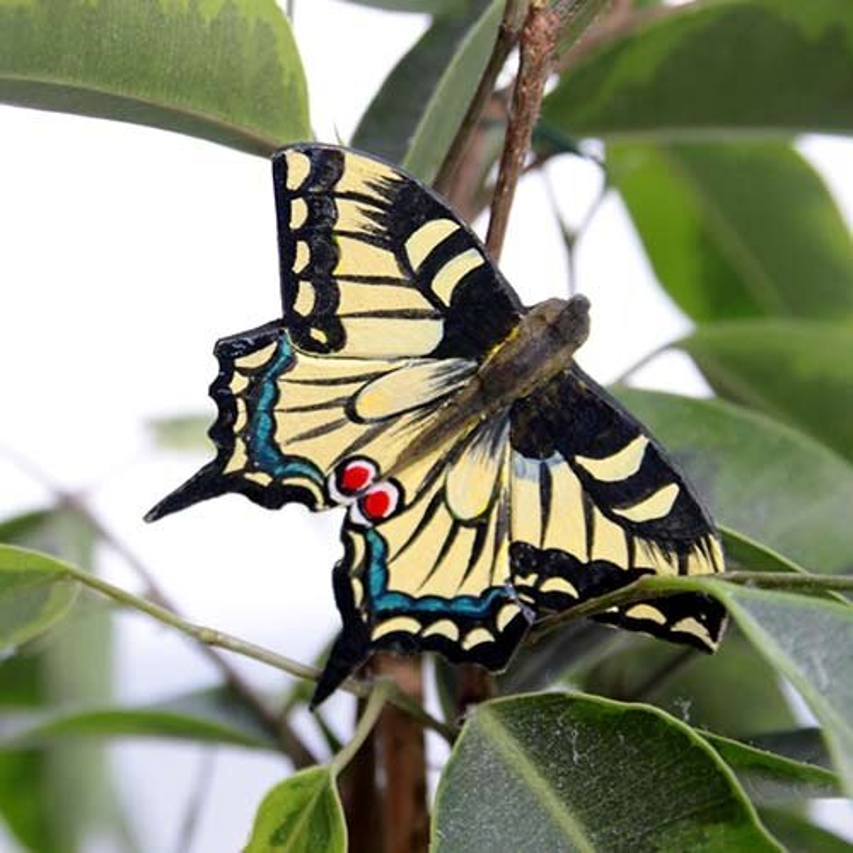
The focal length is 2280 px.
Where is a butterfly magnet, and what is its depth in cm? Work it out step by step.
Position in the image: (444, 435)
Endpoints: (275, 159), (710, 650)
Apparent span = sqrt((710 - 275)^2 + (650 - 159)^2) = 656 px
Physical span ≈ 7.5 cm
Depth = focal length * physical span / apparent span = 2280 * 7.5 / 656 = 26.1 cm
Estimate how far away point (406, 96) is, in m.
0.313
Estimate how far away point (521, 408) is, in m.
0.260
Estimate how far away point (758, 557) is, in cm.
27.1
